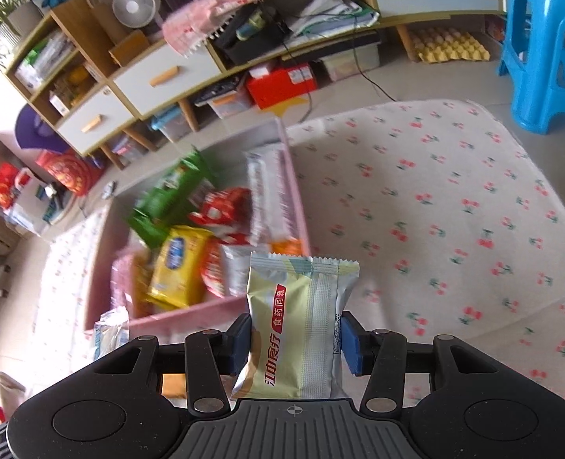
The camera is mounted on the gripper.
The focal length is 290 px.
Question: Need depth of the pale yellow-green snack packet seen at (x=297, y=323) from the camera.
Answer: 12.5 cm

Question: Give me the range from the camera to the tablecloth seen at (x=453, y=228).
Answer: 21.4 cm

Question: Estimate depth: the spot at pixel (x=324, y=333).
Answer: 12.2 cm

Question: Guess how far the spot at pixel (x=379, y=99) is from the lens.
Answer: 81.8 cm

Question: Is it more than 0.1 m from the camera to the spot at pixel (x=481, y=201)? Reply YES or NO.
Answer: YES

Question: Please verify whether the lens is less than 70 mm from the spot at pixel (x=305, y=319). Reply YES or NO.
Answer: NO

